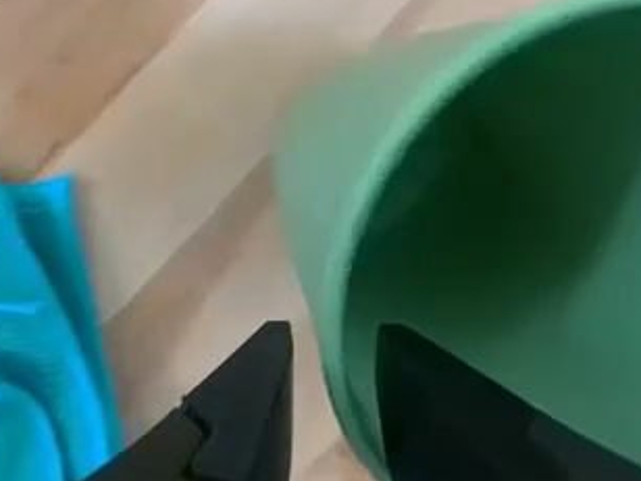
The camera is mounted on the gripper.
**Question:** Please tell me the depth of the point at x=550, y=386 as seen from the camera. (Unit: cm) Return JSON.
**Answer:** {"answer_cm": 15.4}

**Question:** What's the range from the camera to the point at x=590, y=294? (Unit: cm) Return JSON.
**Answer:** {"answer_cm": 16.4}

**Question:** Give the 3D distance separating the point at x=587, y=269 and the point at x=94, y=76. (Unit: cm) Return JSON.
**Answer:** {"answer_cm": 15.9}

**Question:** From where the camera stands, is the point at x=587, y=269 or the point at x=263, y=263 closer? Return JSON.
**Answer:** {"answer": "point at x=587, y=269"}

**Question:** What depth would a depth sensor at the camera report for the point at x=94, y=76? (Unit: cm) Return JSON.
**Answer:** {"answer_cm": 21.6}

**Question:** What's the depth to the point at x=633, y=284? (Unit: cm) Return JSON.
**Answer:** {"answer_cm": 15.5}

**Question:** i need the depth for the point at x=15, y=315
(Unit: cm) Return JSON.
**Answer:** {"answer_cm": 22.0}

